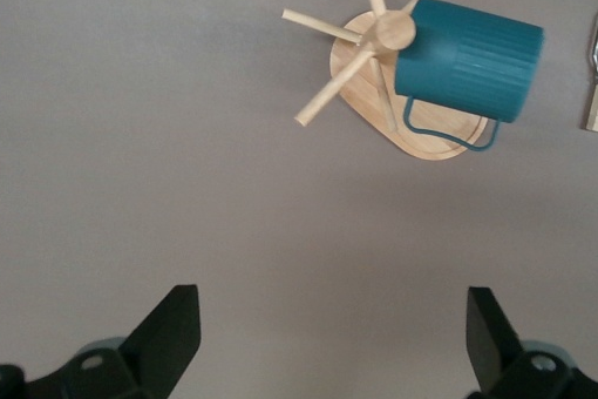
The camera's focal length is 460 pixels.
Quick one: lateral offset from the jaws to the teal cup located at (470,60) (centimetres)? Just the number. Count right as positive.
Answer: 9
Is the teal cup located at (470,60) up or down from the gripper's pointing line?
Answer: up
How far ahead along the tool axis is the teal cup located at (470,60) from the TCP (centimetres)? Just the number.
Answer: 16
